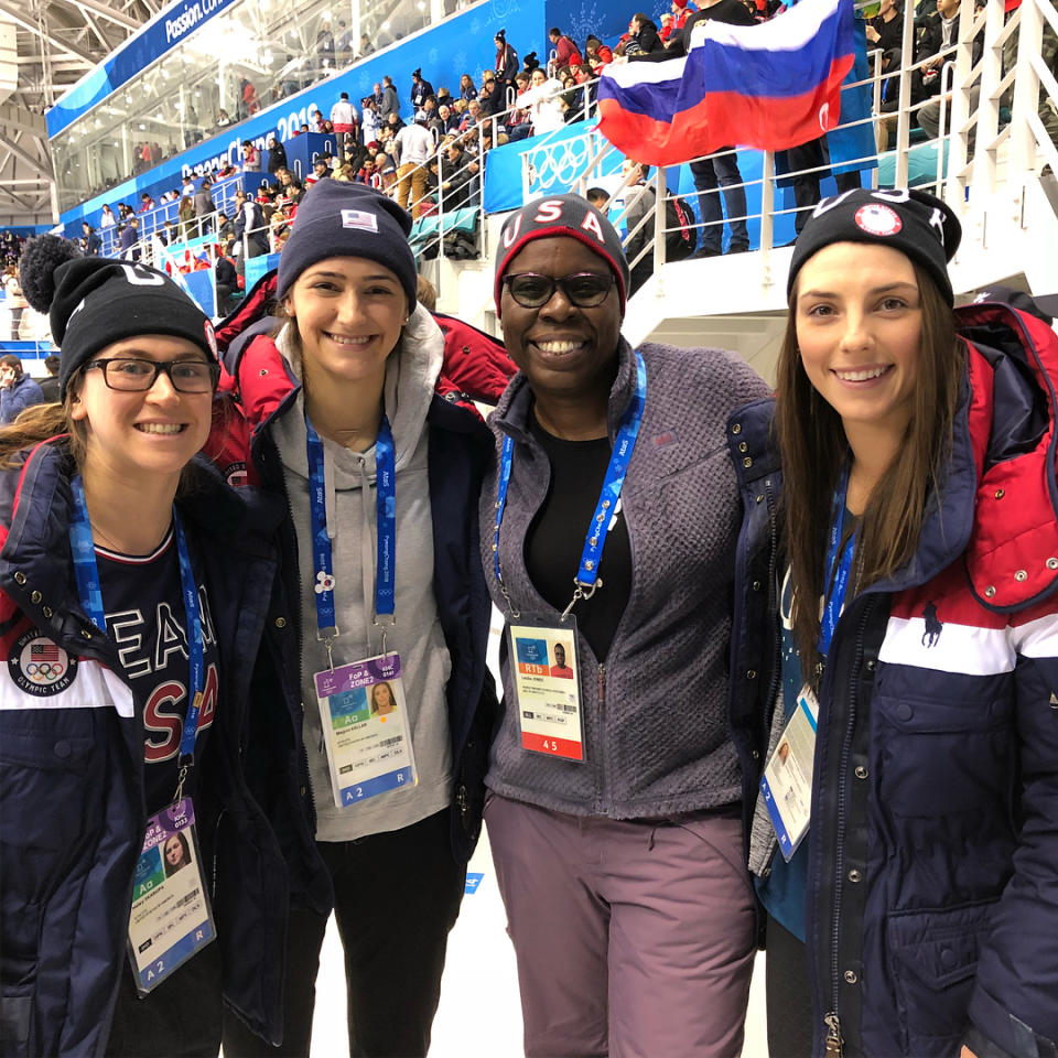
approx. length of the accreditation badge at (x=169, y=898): 0.7 ft
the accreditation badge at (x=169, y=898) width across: 0.3 ft
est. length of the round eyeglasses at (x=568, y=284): 0.4 ft
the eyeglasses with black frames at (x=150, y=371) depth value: 4.8 ft
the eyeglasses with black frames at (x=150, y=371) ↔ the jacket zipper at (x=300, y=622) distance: 1.2 ft
